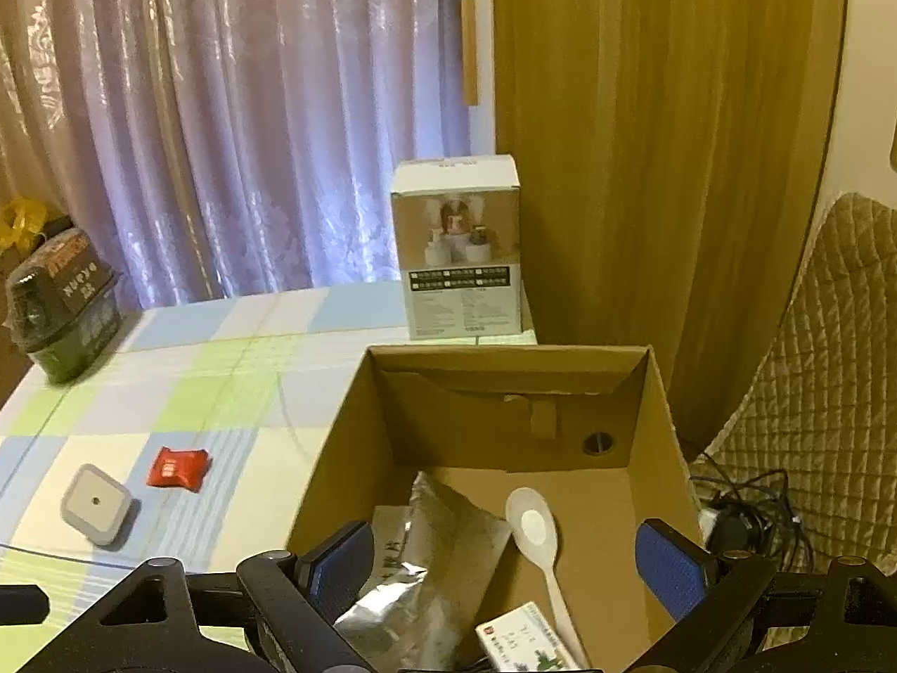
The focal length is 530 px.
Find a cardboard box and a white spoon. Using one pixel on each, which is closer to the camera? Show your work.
Cardboard box: at (455, 211), depth ≈ 51.4 cm
White spoon: at (526, 509), depth ≈ 41.0 cm
Depths: 41.0 < 51.4
Closer: white spoon
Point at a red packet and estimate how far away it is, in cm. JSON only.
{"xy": [174, 468], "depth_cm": 44.8}
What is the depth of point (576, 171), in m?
0.645
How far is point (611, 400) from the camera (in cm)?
40.3
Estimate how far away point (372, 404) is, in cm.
40.1
